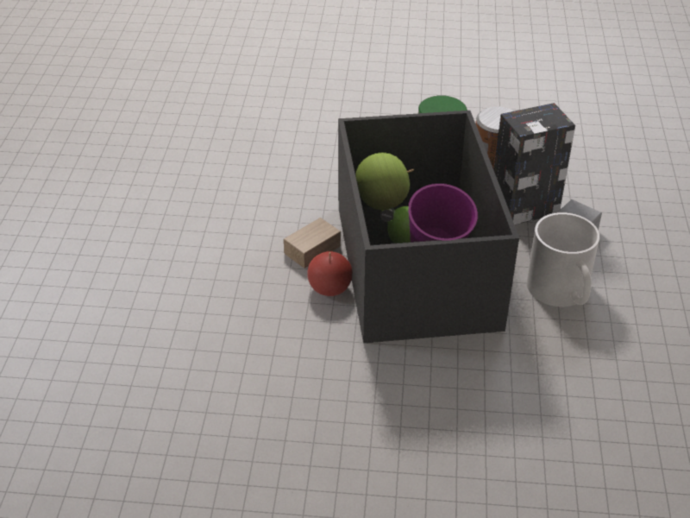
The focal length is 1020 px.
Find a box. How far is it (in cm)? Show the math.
Pixel: (533, 161)
Opposite edges: (525, 221), (539, 106)
Span in the image = sqrt((539 - 525)**2 + (221 - 106)**2) = 116 px
Physical span ~ 18.3 cm
Distance = focal length * physical span / span in the image = 1020 * 18.3 / 116 = 160.9 cm
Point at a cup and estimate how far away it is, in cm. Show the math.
Pixel: (441, 214)
Opposite edges: (409, 214), (476, 210)
Span in the image = sqrt((476 - 409)**2 + (214 - 210)**2) = 67 px
Physical span ~ 8.9 cm
Distance = focal length * physical span / span in the image = 1020 * 8.9 / 67 = 135.5 cm
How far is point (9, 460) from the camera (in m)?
1.253
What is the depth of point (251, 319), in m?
1.438
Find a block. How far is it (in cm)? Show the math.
Pixel: (311, 242)
Opposite edges: (288, 257), (335, 228)
Span in the image = sqrt((335 - 288)**2 + (257 - 228)**2) = 55 px
Physical span ~ 8.4 cm
Distance = focal length * physical span / span in the image = 1020 * 8.4 / 55 = 155.8 cm
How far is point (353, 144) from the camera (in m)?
1.541
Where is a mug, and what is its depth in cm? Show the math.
Pixel: (559, 268)
Opposite edges: (555, 306), (570, 213)
Span in the image = sqrt((570 - 555)**2 + (306 - 213)**2) = 94 px
Physical span ~ 13.5 cm
Distance = focal length * physical span / span in the image = 1020 * 13.5 / 94 = 146.5 cm
